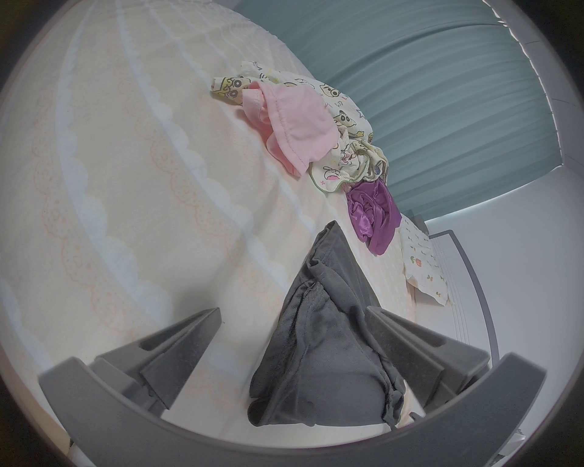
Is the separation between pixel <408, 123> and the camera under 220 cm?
Yes
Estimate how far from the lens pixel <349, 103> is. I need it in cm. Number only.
24.8
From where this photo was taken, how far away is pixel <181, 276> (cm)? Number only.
7.9
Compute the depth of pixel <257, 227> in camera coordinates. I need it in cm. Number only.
13.2
